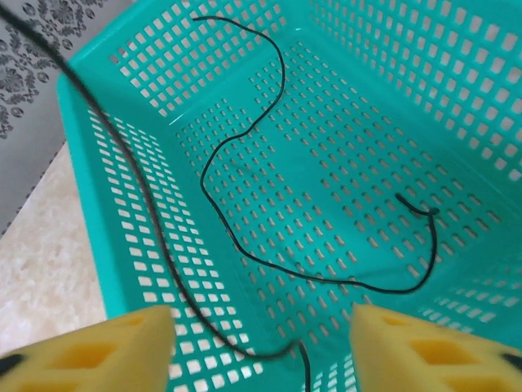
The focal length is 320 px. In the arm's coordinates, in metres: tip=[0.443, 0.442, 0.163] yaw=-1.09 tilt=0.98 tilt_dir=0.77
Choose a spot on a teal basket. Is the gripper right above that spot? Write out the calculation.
Teal basket: pixel (401, 101)
Going straight down, the gripper lands at: (343, 343)
Offset right in the picture ≈ 0.068 m
Offset up in the picture ≈ 0.176 m
Picture right, in the arm's axes = (cos(yaw), sin(yaw)) = (cos(-1.09), sin(-1.09)) = (0.462, -0.887)
Picture up, in the arm's axes = (-sin(yaw), cos(yaw)) = (0.887, 0.462)
Move = offset right × picture right + offset up × picture up = 0.068 × (0.462, -0.887) + 0.176 × (0.887, 0.462) = (0.188, 0.021) m
Target = tip + move = (0.443, 0.442) + (0.188, 0.021) = (0.631, 0.463) m
Length of the move = √(0.188² + 0.021²) = 0.189 m
Lined up (within 0.02 m)? 0.189 ≥ 0.02, so no
